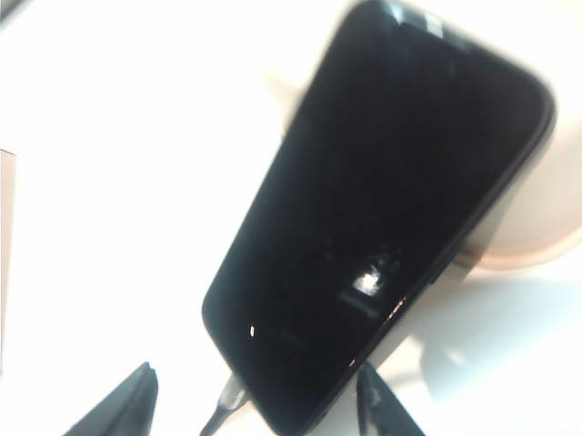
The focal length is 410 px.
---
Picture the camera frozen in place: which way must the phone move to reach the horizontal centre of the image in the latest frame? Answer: left
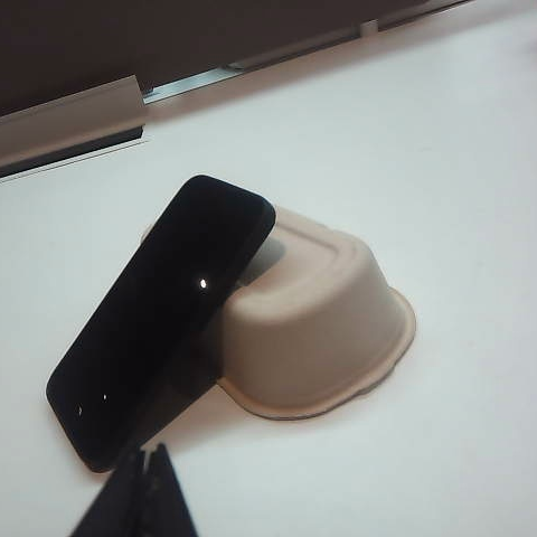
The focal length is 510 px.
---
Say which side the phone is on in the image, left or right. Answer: left
